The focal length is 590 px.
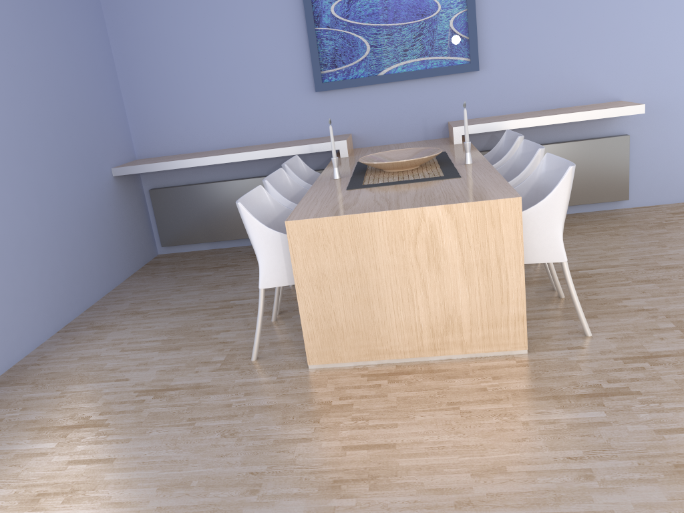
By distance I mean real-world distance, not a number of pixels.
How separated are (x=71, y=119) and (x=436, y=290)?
115 inches

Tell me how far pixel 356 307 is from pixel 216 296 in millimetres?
1558

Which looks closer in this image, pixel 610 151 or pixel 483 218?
pixel 483 218

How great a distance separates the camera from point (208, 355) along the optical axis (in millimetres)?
3066

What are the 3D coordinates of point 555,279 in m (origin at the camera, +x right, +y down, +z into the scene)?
(1.14, 0.12, 3.15)

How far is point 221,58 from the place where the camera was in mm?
4663

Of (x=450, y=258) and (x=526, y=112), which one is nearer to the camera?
(x=450, y=258)

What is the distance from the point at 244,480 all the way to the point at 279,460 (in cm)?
15

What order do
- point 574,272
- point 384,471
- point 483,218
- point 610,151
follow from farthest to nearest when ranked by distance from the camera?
point 610,151 > point 574,272 > point 483,218 > point 384,471

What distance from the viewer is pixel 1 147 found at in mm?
3341

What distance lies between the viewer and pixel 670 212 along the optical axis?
175 inches

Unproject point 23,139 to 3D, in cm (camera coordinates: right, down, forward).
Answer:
(-190, -70, 353)

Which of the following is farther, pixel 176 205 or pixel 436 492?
pixel 176 205

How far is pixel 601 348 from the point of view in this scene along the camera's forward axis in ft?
8.57

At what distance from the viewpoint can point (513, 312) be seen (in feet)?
8.53

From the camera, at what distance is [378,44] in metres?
4.45

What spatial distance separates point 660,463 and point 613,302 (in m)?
1.32

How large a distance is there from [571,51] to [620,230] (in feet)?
4.56

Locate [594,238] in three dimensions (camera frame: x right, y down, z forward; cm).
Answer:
(174, -13, 410)

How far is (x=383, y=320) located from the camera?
2.67 metres

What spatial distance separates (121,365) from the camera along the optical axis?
309 centimetres

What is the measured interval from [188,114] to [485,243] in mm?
3158

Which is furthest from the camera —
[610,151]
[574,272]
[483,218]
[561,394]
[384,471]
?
[610,151]
